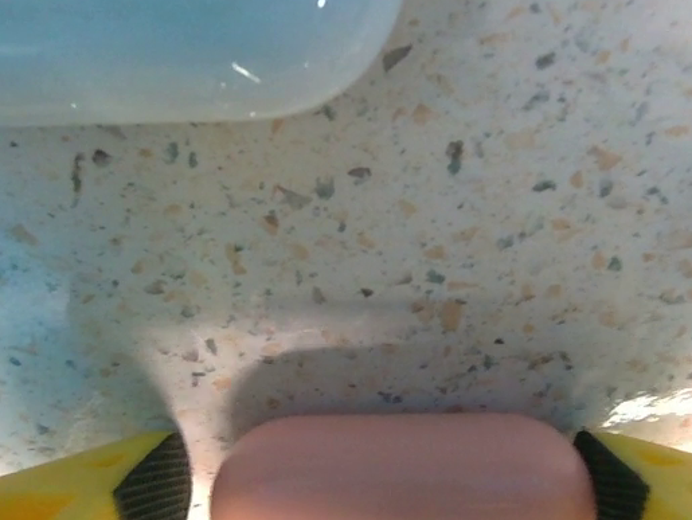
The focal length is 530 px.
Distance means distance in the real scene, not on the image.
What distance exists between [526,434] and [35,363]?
7.7 cm

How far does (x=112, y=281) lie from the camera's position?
0.250 ft

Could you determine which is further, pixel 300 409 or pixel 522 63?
pixel 300 409

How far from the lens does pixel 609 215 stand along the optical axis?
0.070 metres

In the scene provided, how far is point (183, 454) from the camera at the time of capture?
9.2 cm

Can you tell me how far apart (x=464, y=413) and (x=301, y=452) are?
28 mm

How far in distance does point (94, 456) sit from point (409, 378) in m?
0.050

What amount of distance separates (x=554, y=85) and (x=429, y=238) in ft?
0.081

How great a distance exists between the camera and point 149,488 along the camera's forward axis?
0.080 metres

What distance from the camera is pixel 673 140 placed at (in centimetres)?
6.4

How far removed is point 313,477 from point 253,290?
1.10 inches

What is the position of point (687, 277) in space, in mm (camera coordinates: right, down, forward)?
(50, 3, 74)

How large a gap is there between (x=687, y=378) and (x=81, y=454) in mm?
98

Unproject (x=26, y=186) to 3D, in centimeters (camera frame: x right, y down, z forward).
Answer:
(-4.1, -0.9, 6.9)

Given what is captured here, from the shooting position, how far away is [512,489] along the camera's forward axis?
73 mm

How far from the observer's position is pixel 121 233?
0.072 metres

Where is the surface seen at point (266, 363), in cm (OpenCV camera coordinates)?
(-1.2, 1.6, 8.3)

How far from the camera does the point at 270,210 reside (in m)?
0.070

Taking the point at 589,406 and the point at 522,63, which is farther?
the point at 589,406

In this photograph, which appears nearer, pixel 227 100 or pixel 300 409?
pixel 227 100

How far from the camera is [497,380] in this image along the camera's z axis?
0.085 m
